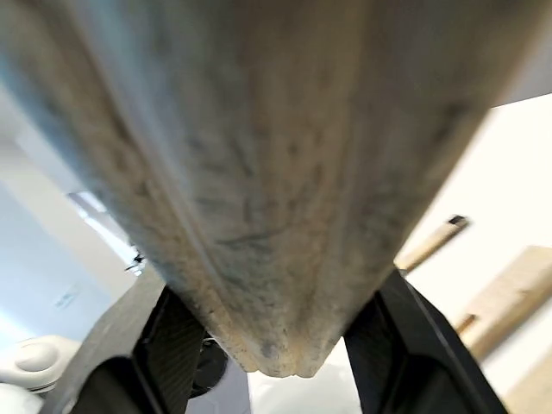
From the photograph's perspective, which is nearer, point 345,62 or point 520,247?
point 345,62

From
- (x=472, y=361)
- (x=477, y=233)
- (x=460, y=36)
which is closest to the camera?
(x=460, y=36)

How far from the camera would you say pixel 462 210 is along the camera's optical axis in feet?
1.35

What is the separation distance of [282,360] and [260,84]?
0.267 ft

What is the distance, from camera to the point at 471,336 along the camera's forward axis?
25.8 centimetres

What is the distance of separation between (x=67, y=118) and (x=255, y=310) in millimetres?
49

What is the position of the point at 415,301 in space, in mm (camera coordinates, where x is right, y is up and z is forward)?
(33, -19, 62)

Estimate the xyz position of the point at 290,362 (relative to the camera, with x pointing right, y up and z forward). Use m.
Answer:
(0.005, -0.046, 0.087)

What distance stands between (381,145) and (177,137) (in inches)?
1.09

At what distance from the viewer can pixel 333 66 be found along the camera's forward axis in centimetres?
3.0

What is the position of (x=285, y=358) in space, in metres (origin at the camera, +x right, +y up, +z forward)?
(0.004, -0.043, 0.082)

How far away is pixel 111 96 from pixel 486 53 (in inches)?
1.78

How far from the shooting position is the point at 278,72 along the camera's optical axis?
0.03m

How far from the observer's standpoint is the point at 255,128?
0.108 feet

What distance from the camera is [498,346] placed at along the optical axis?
245 millimetres

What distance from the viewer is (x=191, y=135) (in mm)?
34

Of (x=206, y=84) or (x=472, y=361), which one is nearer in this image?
(x=206, y=84)

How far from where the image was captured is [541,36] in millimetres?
29

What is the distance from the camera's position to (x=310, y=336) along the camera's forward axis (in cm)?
7.1

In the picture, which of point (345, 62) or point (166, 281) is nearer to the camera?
point (345, 62)

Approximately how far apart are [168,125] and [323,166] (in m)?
0.02

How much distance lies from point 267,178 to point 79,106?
2.6 cm

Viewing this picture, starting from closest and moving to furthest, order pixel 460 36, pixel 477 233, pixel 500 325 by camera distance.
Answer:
1. pixel 460 36
2. pixel 500 325
3. pixel 477 233
